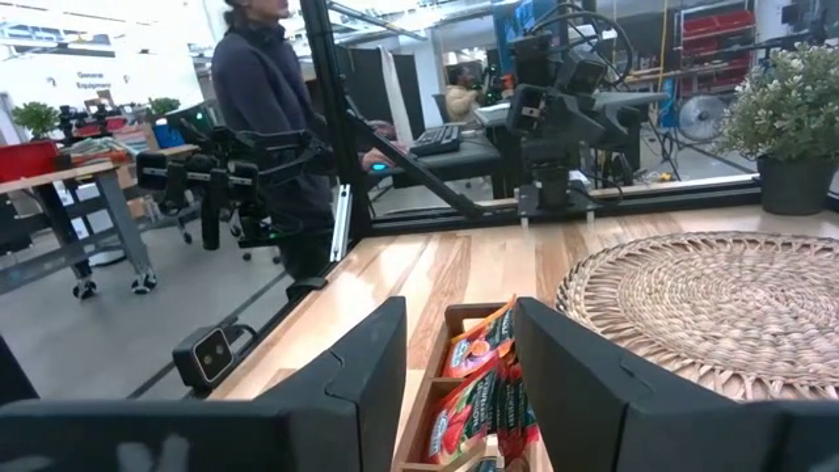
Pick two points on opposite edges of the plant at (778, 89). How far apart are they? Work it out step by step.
Real span ≈ 14.4 cm
Edge pixels: (778, 51), (778, 159)
Span in the image = 159 − 51 = 108 px
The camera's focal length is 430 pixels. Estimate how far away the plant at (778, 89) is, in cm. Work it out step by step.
Distance = focal length × real span / span in the image = 430 × 14.4 / 108 = 57.3 cm
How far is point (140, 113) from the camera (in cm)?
403.4
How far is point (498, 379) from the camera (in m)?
0.27
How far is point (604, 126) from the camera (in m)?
0.53
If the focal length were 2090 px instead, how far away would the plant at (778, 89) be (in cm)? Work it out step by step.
Distance = focal length × real span / span in the image = 2090 × 14.4 / 108 = 278.7 cm
